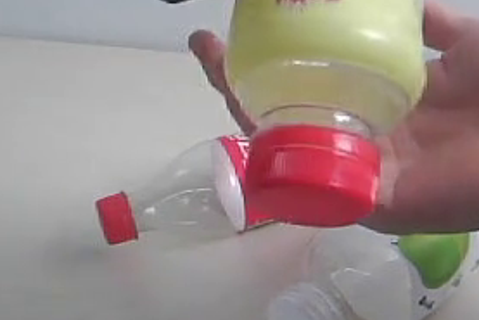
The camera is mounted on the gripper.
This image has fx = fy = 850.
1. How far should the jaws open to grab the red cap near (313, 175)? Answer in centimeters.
Probably around 3.6 cm.
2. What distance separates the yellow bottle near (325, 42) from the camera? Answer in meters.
Somewhere near 0.224 m.
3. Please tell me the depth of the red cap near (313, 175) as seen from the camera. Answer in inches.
Around 9.0 in.
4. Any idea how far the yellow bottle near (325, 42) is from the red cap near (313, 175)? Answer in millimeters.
Roughly 35 mm.
